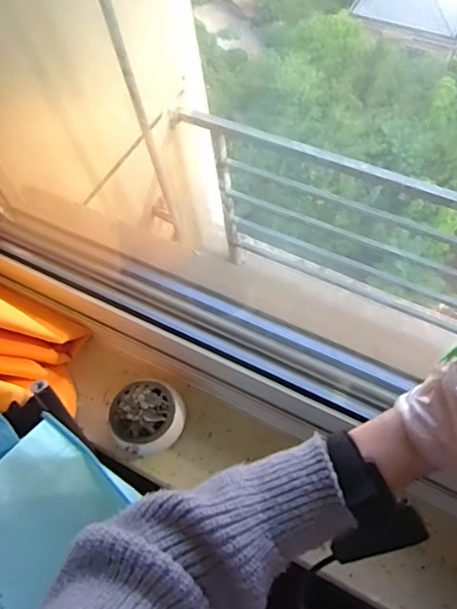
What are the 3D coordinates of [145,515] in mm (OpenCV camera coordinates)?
(-58, 148, 366)

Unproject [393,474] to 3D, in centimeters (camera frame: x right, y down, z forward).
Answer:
(11.7, 12.1, 36.6)

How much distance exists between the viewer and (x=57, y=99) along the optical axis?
111.6 cm

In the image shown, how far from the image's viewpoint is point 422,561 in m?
0.55

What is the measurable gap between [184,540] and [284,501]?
72mm

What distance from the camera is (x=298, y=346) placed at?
66.4cm

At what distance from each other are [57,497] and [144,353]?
0.772ft

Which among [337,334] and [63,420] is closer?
[63,420]

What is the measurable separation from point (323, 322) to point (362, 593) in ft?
1.15

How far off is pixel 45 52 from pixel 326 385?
865mm

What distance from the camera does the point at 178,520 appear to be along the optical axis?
0.35 metres

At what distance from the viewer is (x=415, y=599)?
529 mm

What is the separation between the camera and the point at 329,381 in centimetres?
64.2

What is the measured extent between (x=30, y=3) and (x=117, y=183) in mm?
567

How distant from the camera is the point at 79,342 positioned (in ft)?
2.35

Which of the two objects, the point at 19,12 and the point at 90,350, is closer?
the point at 90,350

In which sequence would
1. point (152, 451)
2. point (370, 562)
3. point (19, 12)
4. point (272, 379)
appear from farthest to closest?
point (19, 12) → point (272, 379) → point (152, 451) → point (370, 562)

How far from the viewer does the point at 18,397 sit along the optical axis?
548mm

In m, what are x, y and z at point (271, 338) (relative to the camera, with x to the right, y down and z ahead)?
(0.055, 0.044, 0.678)

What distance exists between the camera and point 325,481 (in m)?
0.36

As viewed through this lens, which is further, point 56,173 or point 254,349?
point 56,173

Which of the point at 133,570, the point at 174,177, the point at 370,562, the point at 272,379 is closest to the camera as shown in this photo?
the point at 133,570

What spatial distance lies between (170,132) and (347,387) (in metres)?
1.14
